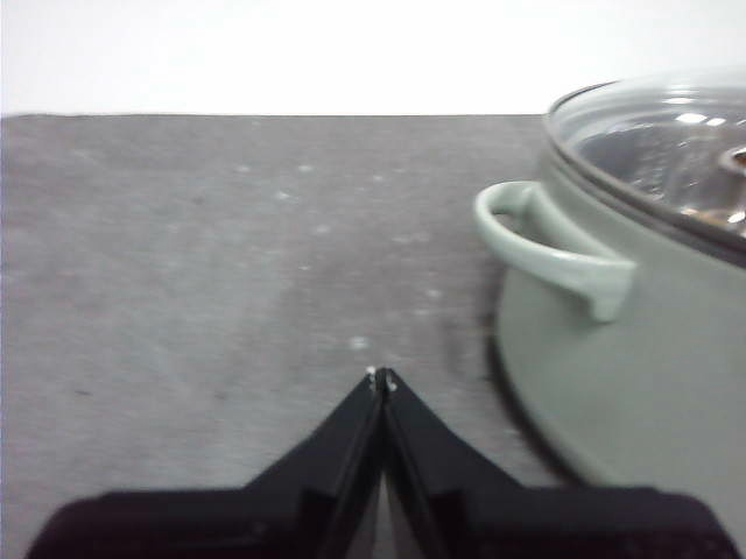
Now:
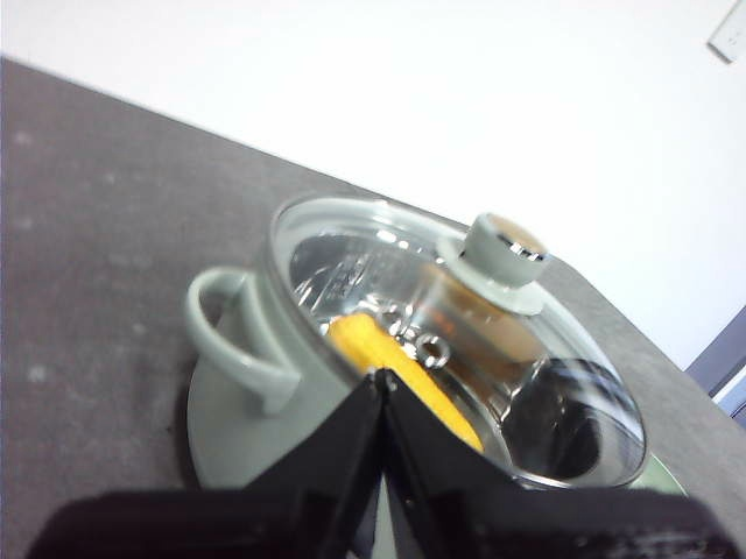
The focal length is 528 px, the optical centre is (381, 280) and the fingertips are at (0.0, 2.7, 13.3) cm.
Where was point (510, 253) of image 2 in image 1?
out of view
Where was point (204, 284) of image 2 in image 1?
[490, 196]
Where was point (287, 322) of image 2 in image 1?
[597, 205]
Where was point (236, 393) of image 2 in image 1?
[554, 304]
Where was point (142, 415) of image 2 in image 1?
[457, 367]
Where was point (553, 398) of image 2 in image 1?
out of view
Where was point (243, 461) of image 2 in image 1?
[580, 385]
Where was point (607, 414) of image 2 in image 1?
out of view
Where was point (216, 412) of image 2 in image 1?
[537, 334]
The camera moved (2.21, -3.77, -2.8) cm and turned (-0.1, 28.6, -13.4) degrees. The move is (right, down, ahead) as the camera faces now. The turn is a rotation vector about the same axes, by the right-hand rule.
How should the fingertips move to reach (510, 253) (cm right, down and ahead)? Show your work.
Same point in image 1: out of view, so can't triangulate
Estimated depth ≈ 27.2 cm
Right of the camera = (x − centre x) × depth / focal length = (510 − 381) × 27.2 / 528 = 6.6 cm
Down from the camera = (y − centre y) × depth / focal length = (253 − 280) × 27.2 / 528 = -1.4 cm
From the fingertips = (right, down, depth) − fingertips = (6.6, -1.4, 27.2) − (0.0, 2.7, 13.3) = (6.6, -4.1, 13.9) cm
If I closed now, would that point be between the fingertips? no
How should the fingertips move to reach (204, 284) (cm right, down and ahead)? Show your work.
Same point in image 1: (490, 196)
Lens distortion: small
Corrected for the turn = (490, 196) rotated by (0.1, -28.6, 13.4) degrees = (240, 190)
Shift in y = 190 − 284 = -94 px
Pixels from centre = 190 − 280 = -90 px
Depth = (focal length × move down − pixels from centre × move ahead) / shift = (528 × (-3.77) − (-90) × (-2.8)) / (-94) = (-1990.56 − 252) / (-94) = -2242.56 / (-94) = 23.9 cm
Right of the camera = (x − centre x) × depth / focal length = (204 − 381) × 23.9 / 528 = -8.0 cm
Down from the camera = (y − centre y) × depth / focal length = (284 − 280) × 23.9 / 528 = 0.2 cm
From the fingertips = (right, down, depth) − fingertips = (-8.0, 0.2, 23.9) − (0.0, 2.7, 13.3) = (-8.0, -2.5, 10.6) cm
If I closed now, would that point be between the fingertips? no
